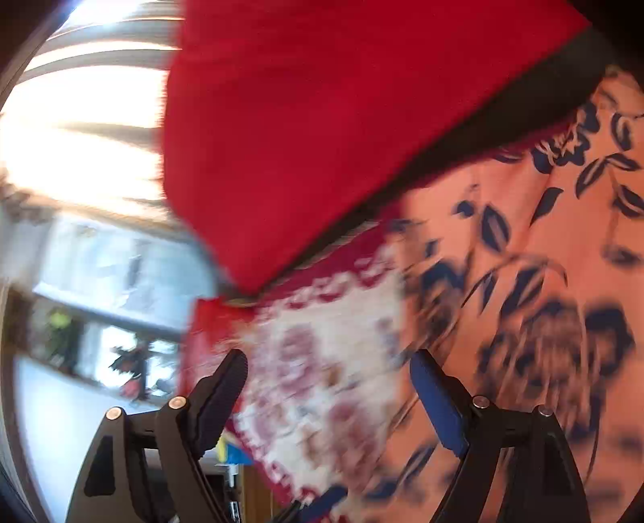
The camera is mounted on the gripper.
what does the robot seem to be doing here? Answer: handling fabric or garments
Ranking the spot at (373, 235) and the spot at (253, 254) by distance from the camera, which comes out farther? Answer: The spot at (253, 254).
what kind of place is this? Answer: indoor room with windows
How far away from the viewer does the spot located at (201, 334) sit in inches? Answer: The camera is 23.8 inches from the spot located at (201, 334).
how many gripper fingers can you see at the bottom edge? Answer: Two gripper fingers are visible.
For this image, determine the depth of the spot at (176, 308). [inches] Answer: Roughly 46.2 inches.
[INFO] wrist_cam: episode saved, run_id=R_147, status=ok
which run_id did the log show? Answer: R_147
